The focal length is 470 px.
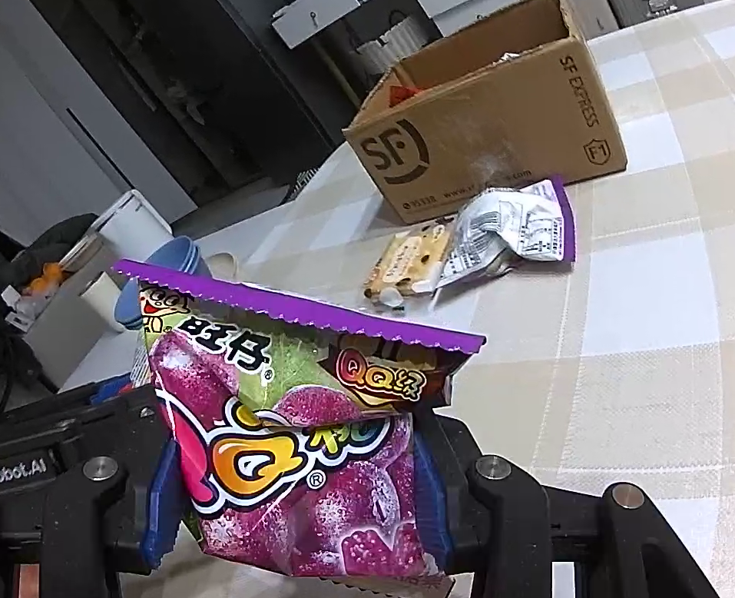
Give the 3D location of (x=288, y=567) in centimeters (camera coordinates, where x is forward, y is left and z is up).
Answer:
(8.2, 1.4, -5.4)

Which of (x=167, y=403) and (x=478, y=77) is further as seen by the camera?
(x=478, y=77)

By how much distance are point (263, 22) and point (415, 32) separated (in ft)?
2.440

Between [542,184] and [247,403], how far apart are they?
10.83 inches

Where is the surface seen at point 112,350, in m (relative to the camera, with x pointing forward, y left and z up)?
(0.946, 0.567, -0.125)

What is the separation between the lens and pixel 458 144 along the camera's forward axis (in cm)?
32.7

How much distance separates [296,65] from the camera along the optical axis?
2.023 metres

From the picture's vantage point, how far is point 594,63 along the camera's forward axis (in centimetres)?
25.1

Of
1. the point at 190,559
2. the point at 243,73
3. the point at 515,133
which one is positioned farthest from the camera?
the point at 243,73

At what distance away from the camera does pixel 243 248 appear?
90.3 centimetres

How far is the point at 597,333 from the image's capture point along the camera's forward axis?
0.220 metres

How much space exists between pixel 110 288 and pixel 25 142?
282.0 cm

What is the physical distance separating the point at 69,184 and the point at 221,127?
1.507m

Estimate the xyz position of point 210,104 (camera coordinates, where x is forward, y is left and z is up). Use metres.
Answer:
(2.298, 0.835, 1.053)

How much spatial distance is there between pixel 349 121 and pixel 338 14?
2.109 feet

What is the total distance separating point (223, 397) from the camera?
91 mm

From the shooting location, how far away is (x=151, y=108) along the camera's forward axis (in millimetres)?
2523

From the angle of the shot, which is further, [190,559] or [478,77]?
[478,77]

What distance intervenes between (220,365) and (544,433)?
0.528ft

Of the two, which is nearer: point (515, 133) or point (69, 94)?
point (515, 133)

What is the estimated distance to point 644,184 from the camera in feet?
0.884

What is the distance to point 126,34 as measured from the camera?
6.950 feet

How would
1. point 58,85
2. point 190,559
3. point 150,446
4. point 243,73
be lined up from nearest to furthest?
point 150,446, point 190,559, point 243,73, point 58,85
